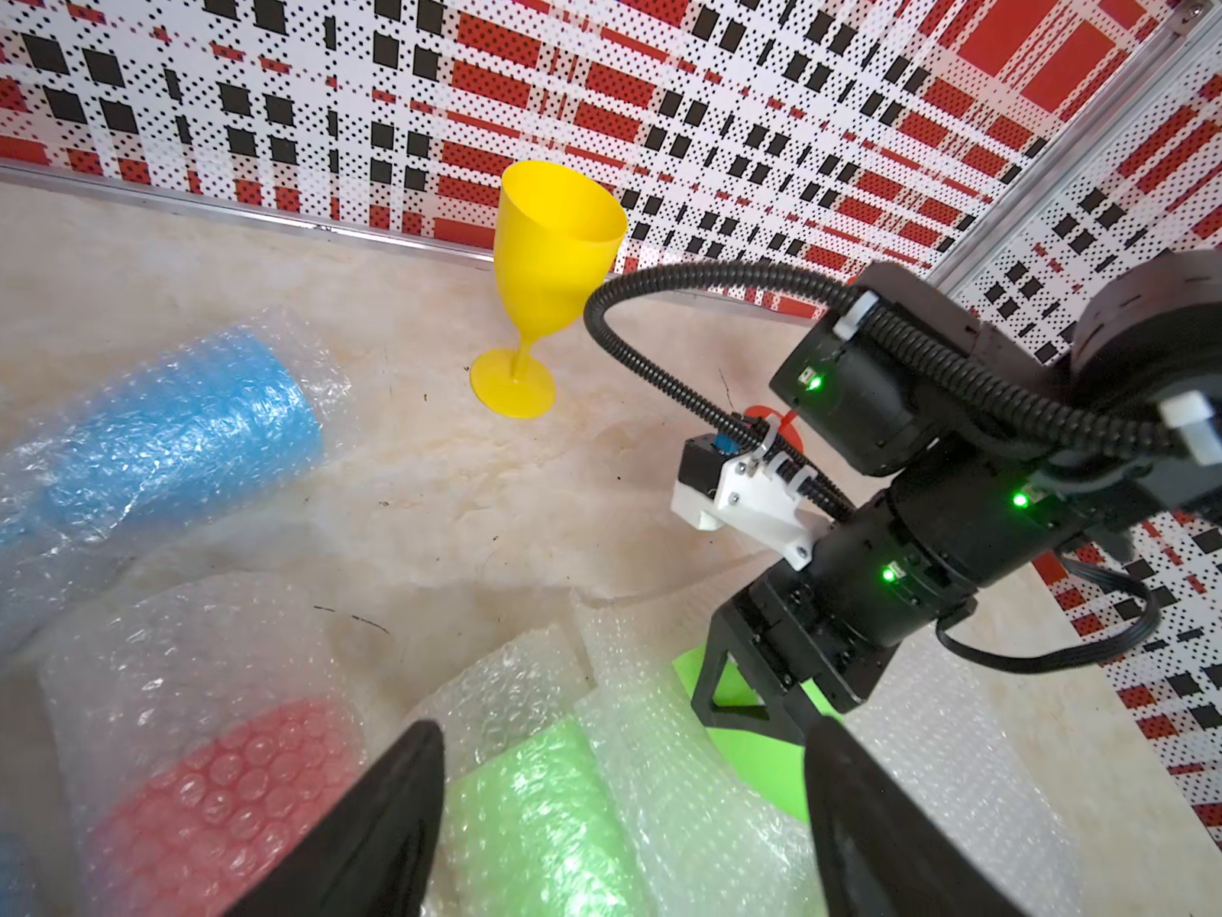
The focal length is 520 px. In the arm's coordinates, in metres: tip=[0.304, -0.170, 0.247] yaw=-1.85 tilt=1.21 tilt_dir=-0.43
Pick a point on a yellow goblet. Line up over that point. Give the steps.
Yellow goblet: pixel (549, 205)
Spot straight below the gripper: (465, 845)
Gap right in the picture ≈ -0.022 m (as if seen from straight overhead; perspective puts the point's pixel right of the landing spot)
Gap up in the picture ≈ 0.339 m
Picture right, in the arm's axes = (cos(yaw), sin(yaw)) = (cos(-1.85), sin(-1.85)) = (-0.276, -0.961)
Picture up, in the arm's axes = (-sin(yaw), cos(yaw)) = (0.961, -0.276)
Move = gap right × picture right + gap up × picture up = -0.022 × (-0.276, -0.961) + 0.339 × (0.961, -0.276) = (0.332, -0.072) m
Goal = tip + move = (0.304, -0.170) + (0.332, -0.072) = (0.636, -0.242) m
Distance to move = √(0.332² + (-0.072)²) = 0.340 m
Lined up to begin with (within 0.02 m)? 0.340 ≥ 0.02, so no
